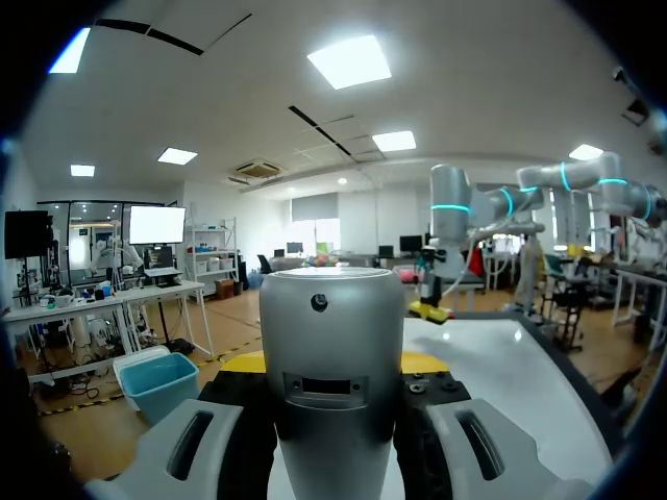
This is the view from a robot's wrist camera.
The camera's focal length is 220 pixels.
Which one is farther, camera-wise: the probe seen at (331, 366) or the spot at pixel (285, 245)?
the spot at pixel (285, 245)

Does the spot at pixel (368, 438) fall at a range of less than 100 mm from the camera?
yes

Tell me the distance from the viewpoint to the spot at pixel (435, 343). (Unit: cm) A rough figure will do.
53 cm

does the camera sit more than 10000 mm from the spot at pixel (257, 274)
no

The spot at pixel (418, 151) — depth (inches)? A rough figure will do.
133 in

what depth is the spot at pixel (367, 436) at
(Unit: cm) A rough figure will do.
6 cm

